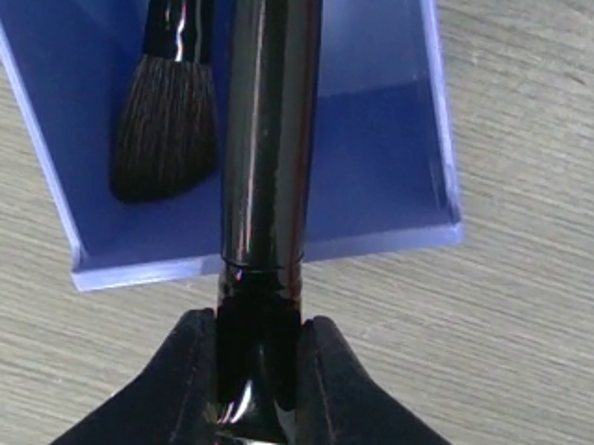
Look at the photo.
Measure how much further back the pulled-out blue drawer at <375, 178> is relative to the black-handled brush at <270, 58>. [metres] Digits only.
0.034
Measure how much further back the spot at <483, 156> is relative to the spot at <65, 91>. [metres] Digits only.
0.062
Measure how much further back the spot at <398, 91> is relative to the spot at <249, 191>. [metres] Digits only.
0.072
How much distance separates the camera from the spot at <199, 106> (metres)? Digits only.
0.173
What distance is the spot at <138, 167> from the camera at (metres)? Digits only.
0.167
